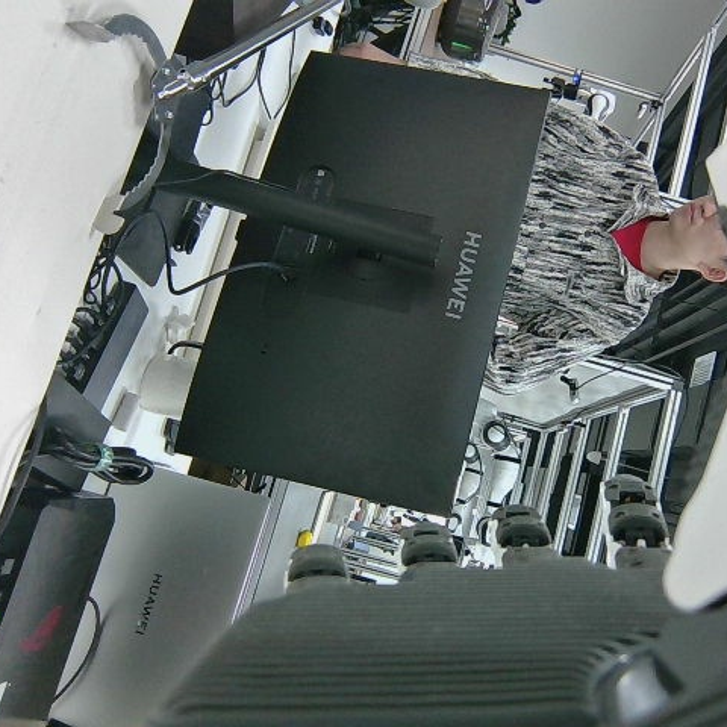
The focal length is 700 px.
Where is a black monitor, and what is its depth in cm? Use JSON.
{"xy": [338, 382], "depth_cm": 77.4}
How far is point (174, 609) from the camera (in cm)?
84.2
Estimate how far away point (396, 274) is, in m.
0.798
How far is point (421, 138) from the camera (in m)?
0.840
